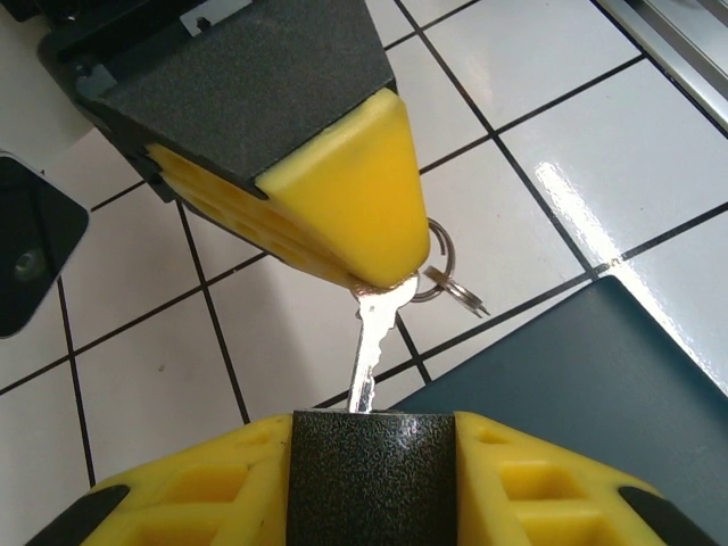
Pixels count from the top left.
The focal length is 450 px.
How far are the tips of the gripper jaws from the small pebbled padlock?

roughly 12 millimeters

How far are the tips of the gripper jaws from the flat-topped box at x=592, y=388?

roughly 153 millimeters

How far are the tips of the gripper jaws from the thin metal key?

roughly 20 millimeters

